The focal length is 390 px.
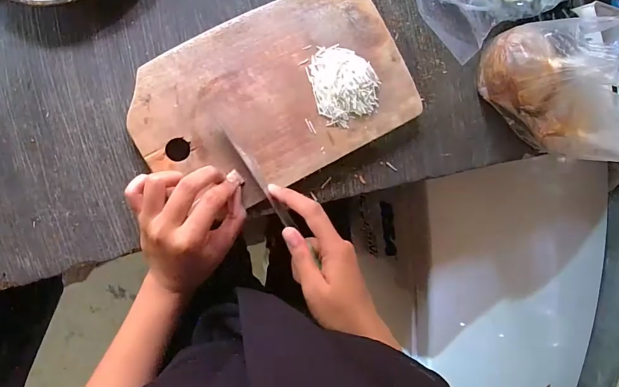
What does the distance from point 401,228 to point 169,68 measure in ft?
1.431

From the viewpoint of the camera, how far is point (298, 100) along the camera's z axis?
1.150 feet

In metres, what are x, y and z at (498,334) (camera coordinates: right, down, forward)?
(0.365, 0.235, 0.628)

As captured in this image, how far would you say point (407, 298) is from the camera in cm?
63.7

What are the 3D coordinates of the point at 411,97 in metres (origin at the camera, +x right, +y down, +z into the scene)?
(0.107, -0.100, 0.382)

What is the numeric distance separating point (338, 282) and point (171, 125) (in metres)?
0.195

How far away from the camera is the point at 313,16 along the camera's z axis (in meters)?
0.345

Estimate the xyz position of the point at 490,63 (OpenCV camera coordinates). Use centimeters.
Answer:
(21.4, -15.5, 39.7)

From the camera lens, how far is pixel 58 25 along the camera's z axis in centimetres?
28.5

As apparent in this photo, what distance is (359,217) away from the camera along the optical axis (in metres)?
0.776

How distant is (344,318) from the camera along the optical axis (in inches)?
12.13

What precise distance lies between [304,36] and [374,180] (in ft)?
0.518

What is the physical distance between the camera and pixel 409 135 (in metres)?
0.401

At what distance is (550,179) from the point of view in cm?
67.1

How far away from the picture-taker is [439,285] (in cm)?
56.6

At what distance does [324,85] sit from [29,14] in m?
0.291

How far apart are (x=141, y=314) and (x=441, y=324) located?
459mm

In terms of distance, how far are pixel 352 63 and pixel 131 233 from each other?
10.33 inches
